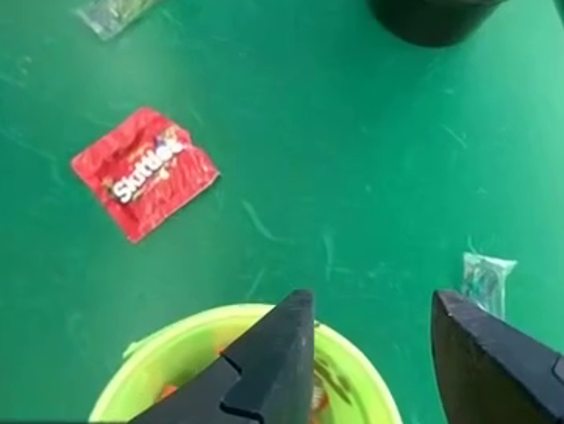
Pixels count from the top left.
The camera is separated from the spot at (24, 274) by 36.0 cm.
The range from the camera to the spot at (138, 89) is 40.1 cm.
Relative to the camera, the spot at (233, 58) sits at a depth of 41.2 cm.
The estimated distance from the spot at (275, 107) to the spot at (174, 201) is 10.7 cm.
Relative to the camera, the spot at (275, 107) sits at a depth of 40.1 cm.
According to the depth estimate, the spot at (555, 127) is 40.5 cm from the camera.
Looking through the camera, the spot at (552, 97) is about 41.3 cm away.
